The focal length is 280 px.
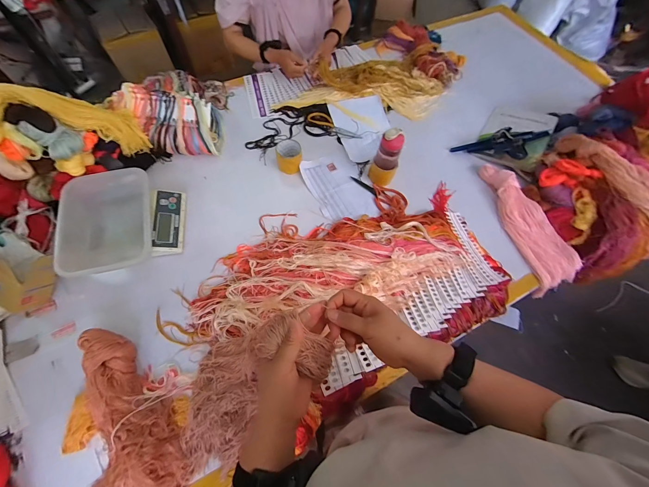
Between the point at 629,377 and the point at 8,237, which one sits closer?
the point at 8,237

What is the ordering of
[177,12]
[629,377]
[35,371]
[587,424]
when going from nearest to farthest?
[587,424] < [35,371] < [629,377] < [177,12]

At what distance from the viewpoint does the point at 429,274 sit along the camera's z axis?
0.76 metres

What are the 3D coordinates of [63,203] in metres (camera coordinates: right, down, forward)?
(-0.651, -0.099, 0.694)

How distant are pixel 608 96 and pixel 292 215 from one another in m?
1.15

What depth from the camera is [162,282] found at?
2.471ft

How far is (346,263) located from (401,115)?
27.71 inches

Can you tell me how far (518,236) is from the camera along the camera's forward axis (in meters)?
0.88

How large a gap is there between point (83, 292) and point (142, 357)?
25.6cm

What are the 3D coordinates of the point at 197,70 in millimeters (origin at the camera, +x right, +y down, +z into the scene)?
(-948, -1290, 2075)

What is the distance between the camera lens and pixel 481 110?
44.38 inches

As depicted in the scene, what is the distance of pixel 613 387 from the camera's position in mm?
1417

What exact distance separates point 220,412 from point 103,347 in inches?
11.78

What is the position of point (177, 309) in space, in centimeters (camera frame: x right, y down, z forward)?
(-38.6, 17.3, 72.7)

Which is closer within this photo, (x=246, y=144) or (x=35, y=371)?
(x=35, y=371)

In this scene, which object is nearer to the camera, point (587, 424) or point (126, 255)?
point (587, 424)

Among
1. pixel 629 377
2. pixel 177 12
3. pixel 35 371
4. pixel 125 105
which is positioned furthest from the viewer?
pixel 177 12

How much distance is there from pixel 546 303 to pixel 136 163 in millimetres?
2017

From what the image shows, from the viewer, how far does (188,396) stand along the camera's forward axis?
25.26 inches

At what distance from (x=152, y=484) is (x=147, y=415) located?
0.12 meters

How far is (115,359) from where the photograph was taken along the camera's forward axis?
624 mm

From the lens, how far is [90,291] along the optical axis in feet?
2.44

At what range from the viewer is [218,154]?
3.100 feet
